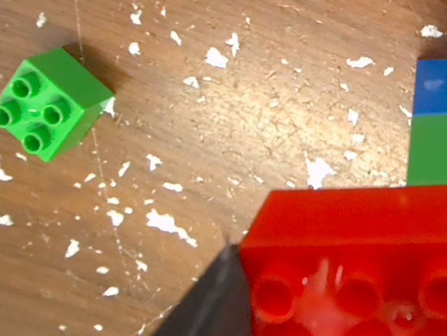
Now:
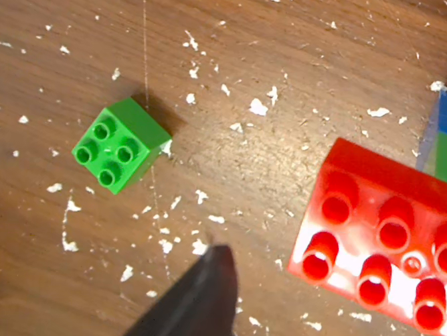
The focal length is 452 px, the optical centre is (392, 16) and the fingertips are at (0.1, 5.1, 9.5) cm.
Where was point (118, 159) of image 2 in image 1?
[46, 121]
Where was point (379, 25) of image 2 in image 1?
out of view
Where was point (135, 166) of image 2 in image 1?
[68, 129]
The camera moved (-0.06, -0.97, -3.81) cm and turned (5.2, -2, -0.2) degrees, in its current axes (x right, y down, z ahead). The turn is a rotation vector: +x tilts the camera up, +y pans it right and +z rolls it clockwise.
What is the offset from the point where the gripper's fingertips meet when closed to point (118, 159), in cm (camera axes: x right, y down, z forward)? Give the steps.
Same point in image 1: (46, 121)
Lens distortion: small
Corrected for the turn = (46, 121) rotated by (-5.2, 2, 0.2) degrees = (62, 161)
Disparity in x = 62 - 118 = -56 px
Pixels from centre = 62 - 392 = -330 px
Depth = (focal length * move right - pixels from centre * move ahead) / disparity = (452 * (-0.06) - (-330) * (-3.81)) / (-56) = (-27.12 - 1257.3) / (-56) = -1284.42 / (-56) = 22.9 cm
Right of the camera: about -14.0 cm
Down from the camera: about 6.8 cm
Offset = (right, down, depth) - fingertips = (-14.0, 6.8, 22.9) - (0.1, 5.1, 9.5) = (-14.1, 1.7, 13.4) cm
Would closing now pinch that exact spot? no
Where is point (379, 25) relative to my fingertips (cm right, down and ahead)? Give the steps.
Same point in image 1: out of view, so can't triangulate
Depth by eye: about 23.1 cm
Right of the camera = (x - centre x) * depth / focal length = (379 - 392) * 23.1 / 452 = -0.7 cm
Down from the camera = (y - centre y) * depth / focal length = (25 - 16) * 23.1 / 452 = 0.5 cm
Offset = (right, down, depth) - fingertips = (-0.7, 0.5, 23.1) - (0.1, 5.1, 9.5) = (-0.8, -4.6, 13.6) cm
Would closing now pinch that exact spot? no
